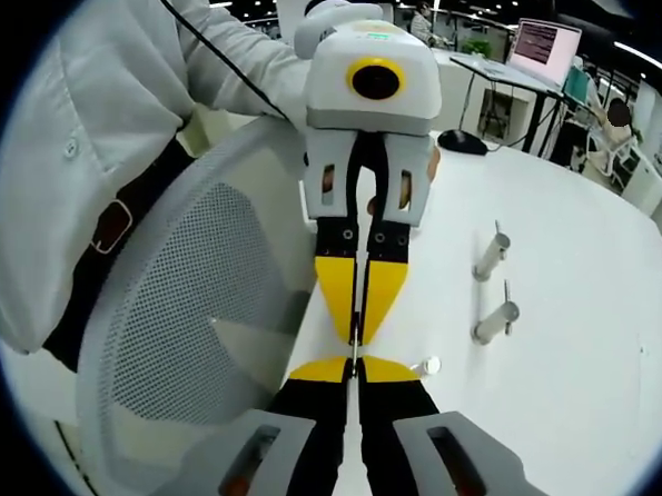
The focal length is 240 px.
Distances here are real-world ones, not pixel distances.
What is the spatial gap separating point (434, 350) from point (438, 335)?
0.017 metres

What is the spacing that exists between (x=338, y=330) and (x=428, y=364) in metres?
0.075

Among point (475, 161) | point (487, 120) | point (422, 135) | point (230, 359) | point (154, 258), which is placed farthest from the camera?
point (487, 120)

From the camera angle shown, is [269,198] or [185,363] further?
[269,198]

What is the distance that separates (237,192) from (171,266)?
9.9 centimetres

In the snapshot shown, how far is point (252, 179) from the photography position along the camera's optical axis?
23.7cm

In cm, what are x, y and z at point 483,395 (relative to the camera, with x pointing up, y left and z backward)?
(-14.2, -14.4, -15.8)

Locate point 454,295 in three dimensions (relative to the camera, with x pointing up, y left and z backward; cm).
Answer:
(-5.1, -13.4, -22.9)

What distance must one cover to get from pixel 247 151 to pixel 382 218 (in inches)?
6.96

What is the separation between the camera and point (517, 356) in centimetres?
17.1

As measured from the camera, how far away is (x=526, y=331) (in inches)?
7.21

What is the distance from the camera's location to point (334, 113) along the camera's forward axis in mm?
119

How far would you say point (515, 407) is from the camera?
0.138m

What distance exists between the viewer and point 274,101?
207 mm

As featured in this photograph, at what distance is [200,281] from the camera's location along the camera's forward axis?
7.58 inches

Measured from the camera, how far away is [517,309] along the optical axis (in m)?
0.145

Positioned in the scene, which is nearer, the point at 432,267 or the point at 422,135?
the point at 422,135
